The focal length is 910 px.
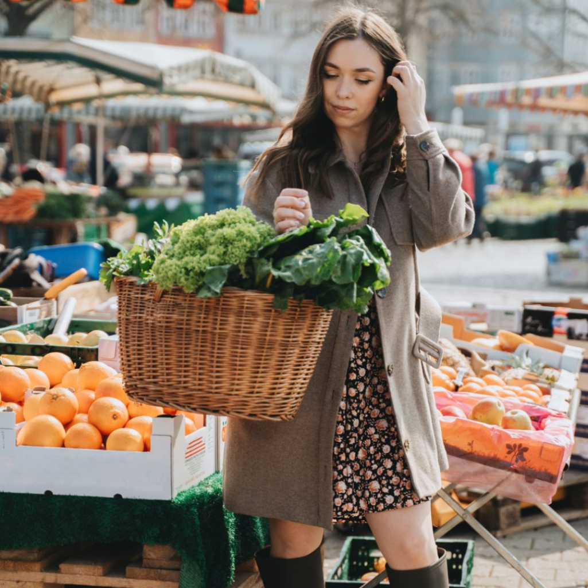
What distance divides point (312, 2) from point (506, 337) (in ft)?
88.8

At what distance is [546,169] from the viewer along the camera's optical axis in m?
36.0

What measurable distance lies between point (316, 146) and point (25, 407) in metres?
1.28

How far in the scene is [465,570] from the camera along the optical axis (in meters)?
3.40

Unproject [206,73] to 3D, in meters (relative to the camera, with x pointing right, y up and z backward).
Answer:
(-1.02, 2.57, -10.66)

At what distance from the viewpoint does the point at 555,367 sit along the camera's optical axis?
4.43 metres

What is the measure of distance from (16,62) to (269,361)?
344 inches

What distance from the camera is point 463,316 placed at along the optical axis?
5.49 metres

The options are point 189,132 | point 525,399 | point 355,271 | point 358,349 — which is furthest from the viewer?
point 189,132

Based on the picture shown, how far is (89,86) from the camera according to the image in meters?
12.1

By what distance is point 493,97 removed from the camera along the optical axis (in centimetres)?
1407

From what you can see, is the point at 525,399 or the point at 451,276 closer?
the point at 525,399

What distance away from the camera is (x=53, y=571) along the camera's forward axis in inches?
108

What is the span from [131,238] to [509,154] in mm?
28926

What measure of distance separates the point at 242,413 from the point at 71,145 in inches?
1419

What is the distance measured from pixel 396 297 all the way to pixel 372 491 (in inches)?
20.0

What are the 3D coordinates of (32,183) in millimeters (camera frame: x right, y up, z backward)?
(-3219, 1359, -11273)

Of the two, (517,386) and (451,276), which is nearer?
(517,386)

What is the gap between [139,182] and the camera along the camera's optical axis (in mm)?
17844

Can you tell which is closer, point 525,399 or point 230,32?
point 525,399

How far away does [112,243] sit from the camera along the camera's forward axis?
643 centimetres

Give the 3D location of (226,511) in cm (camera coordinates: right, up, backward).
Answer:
(-20, -66, -278)

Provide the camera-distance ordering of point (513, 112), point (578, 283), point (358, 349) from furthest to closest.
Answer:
point (513, 112)
point (578, 283)
point (358, 349)
